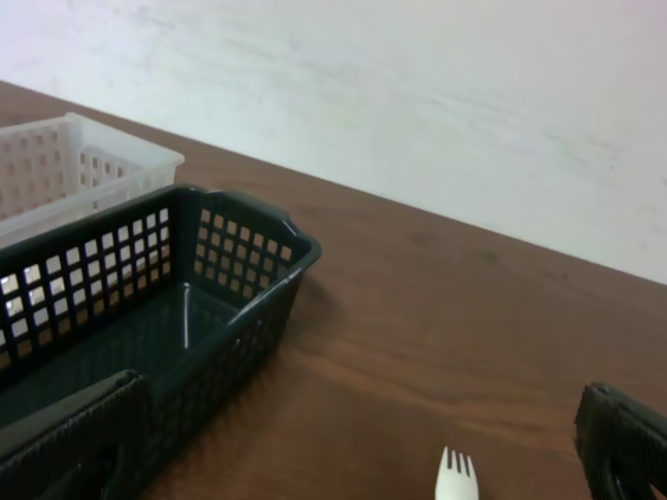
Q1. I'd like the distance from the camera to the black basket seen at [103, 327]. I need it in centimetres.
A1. About 32.5cm

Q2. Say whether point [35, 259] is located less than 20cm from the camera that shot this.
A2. No

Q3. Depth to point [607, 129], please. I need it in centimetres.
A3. About 49.1cm

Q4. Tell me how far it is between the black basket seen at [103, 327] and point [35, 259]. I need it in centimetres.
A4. About 8.3cm

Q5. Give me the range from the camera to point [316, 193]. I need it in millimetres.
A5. About 580mm

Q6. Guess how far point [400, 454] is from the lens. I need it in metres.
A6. About 0.285m

